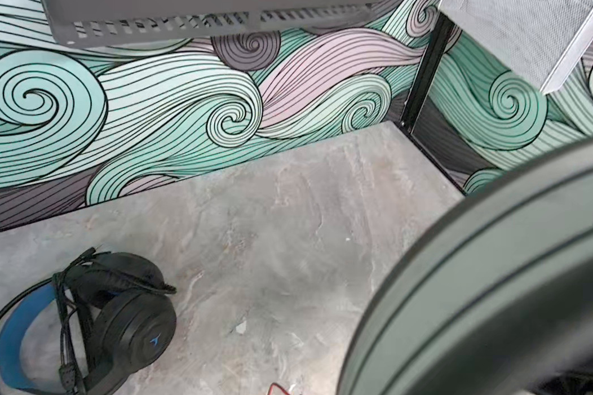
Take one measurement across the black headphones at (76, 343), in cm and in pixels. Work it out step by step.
Actual size: about 17.7 cm
Endpoints: (36, 284), (111, 393)
Size in the image = sqrt((111 - 36)^2 + (393 - 284)^2) = 132 px
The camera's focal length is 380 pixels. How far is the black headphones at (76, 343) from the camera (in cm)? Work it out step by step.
Distance = focal length * actual size / size in the image = 380 * 17.7 / 132 = 51.0 cm
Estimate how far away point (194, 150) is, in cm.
73.1
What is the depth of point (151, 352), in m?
0.490
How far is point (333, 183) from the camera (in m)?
0.806
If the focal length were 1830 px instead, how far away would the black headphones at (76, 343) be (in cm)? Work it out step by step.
Distance = focal length * actual size / size in the image = 1830 * 17.7 / 132 = 245.4 cm
